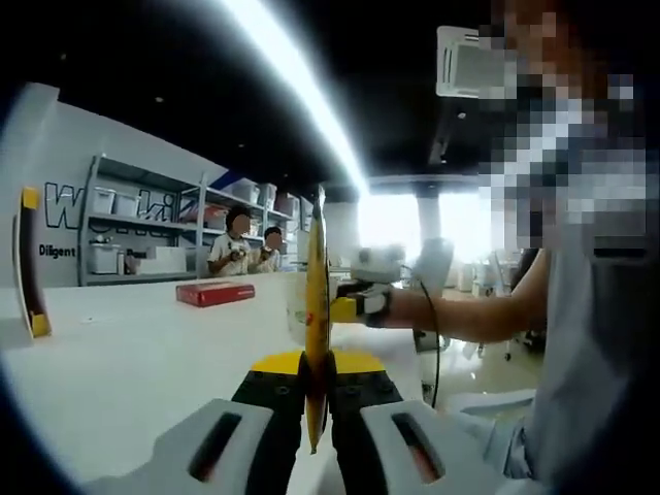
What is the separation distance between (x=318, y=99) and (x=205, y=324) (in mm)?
2523

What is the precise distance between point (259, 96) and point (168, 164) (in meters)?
1.651

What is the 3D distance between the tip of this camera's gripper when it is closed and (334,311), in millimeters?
141

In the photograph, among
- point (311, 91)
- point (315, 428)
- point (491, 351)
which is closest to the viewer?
point (315, 428)

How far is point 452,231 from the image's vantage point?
13.326 ft

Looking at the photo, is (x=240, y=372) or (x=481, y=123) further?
(x=481, y=123)

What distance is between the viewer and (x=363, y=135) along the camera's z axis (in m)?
3.028

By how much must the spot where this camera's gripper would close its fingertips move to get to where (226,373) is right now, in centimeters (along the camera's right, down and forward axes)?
(-12.7, 11.3, 10.9)

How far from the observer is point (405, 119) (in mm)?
2455

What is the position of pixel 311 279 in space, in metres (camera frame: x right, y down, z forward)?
(-0.006, 0.013, 0.095)

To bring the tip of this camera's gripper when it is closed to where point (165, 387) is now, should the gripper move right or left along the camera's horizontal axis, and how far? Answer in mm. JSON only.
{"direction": "left", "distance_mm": 187}

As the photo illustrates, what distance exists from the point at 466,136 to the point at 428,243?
2.573 metres

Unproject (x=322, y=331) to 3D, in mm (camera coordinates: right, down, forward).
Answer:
(-1, 37, 95)

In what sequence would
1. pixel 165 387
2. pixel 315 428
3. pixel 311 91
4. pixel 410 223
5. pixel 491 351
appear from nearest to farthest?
pixel 315 428 < pixel 165 387 < pixel 491 351 < pixel 311 91 < pixel 410 223

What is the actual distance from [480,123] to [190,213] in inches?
173.57

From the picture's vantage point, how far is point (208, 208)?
311.1 cm

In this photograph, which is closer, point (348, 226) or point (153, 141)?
point (153, 141)

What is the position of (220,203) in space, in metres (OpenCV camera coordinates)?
(-1.737, -0.771, 3.276)

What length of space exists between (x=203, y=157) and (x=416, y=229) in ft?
14.411

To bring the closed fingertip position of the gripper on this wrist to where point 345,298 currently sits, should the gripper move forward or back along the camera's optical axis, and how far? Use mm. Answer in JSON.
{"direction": "forward", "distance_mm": 144}

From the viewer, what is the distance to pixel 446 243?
1.052m

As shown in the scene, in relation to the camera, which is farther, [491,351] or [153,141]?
[153,141]

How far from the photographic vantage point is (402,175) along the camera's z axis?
4309 millimetres

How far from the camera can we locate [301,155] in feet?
12.104

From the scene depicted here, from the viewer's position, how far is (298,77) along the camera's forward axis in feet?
5.532

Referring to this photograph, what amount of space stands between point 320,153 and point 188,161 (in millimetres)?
2284

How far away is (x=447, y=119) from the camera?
222.1 centimetres
